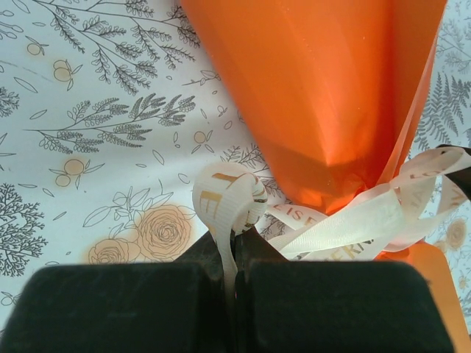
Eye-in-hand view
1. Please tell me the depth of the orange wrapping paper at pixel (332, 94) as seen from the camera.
Looks like 6.8 in.
